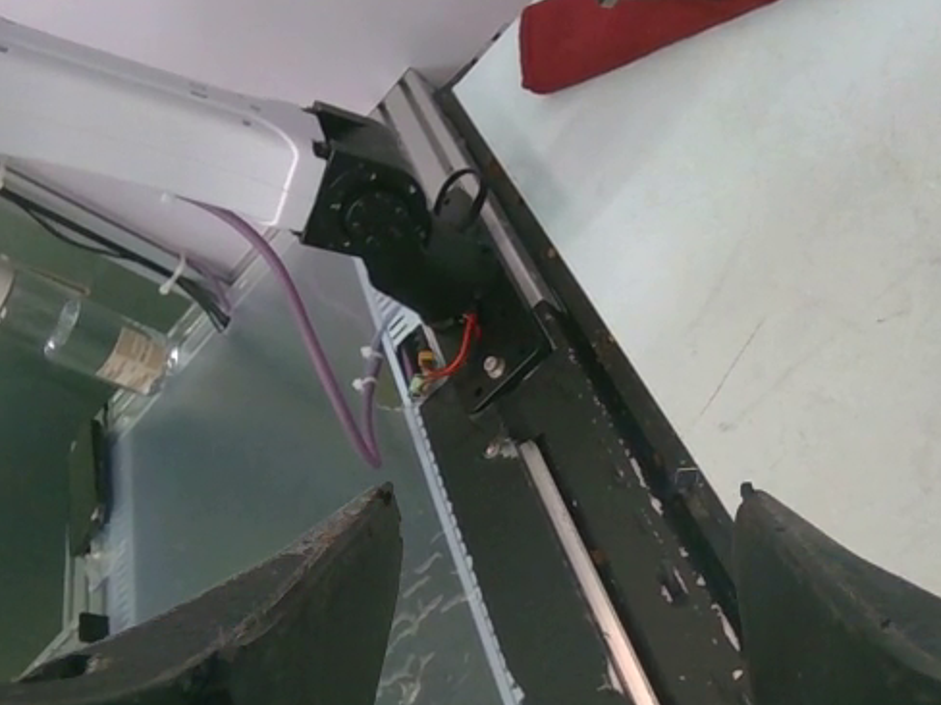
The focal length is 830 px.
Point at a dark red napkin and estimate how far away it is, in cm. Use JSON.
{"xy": [587, 39], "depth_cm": 57.9}
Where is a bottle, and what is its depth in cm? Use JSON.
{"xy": [2, 299], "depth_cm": 74.4}
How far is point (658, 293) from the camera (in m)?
0.48
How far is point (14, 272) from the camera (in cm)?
75.4
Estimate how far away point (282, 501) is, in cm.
64.4
